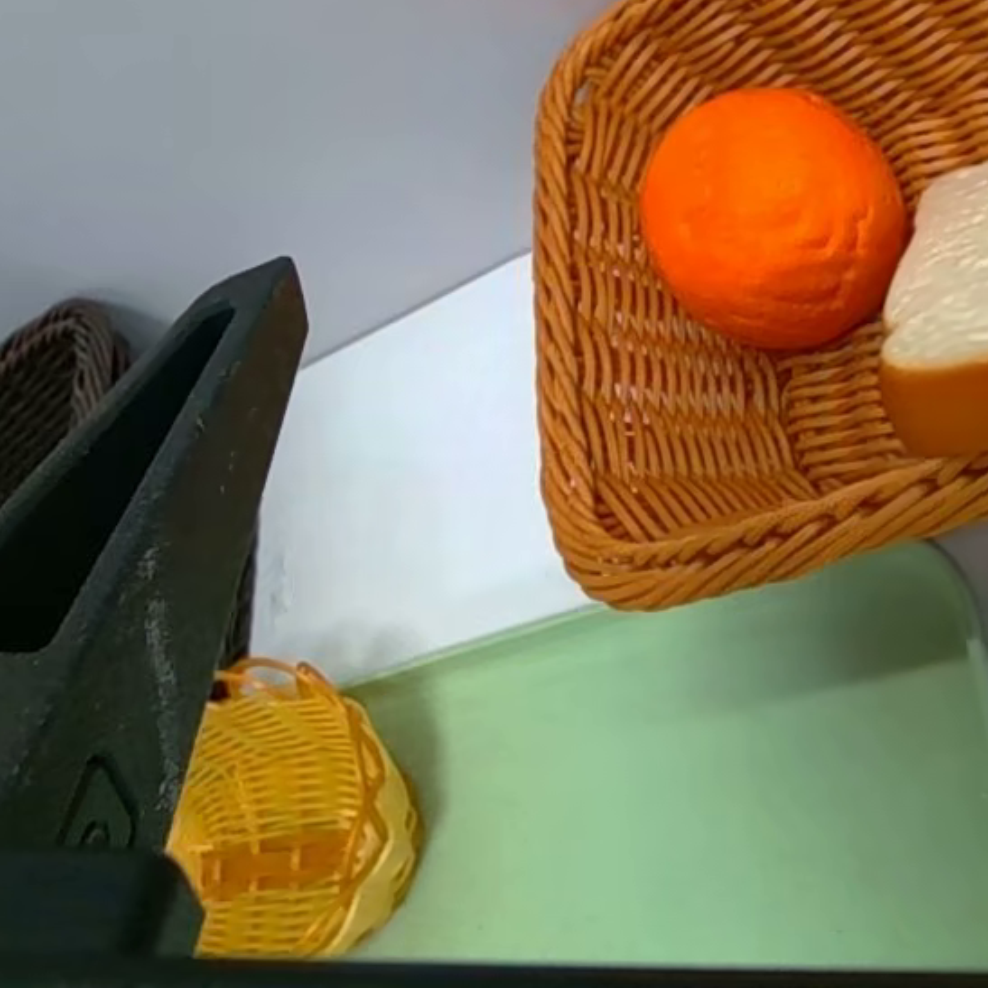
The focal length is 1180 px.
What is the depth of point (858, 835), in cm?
32.5
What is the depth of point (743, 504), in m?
0.332
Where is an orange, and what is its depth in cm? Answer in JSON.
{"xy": [775, 217], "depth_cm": 31.9}
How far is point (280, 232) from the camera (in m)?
0.479
